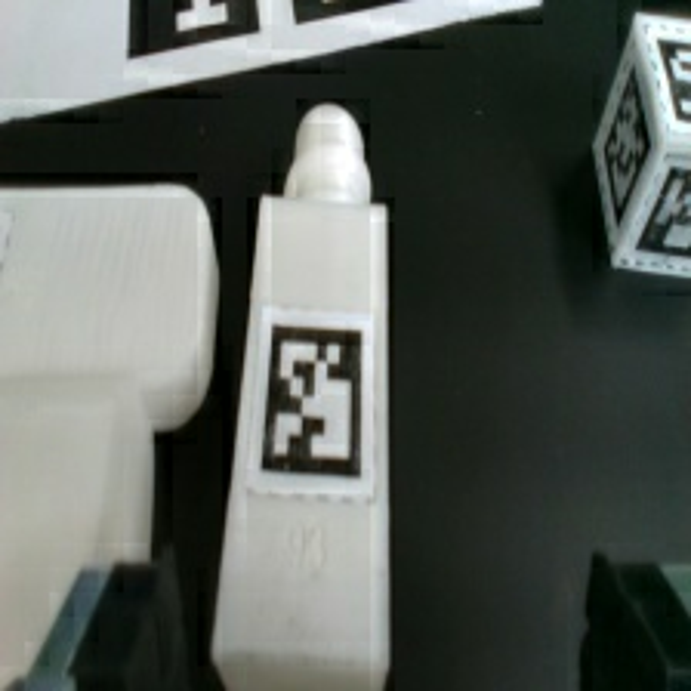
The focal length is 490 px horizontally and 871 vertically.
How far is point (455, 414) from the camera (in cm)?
13.3
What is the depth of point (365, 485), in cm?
9.3
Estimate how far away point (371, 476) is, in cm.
9.3
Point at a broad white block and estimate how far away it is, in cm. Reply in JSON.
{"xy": [303, 587], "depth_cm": 8.6}
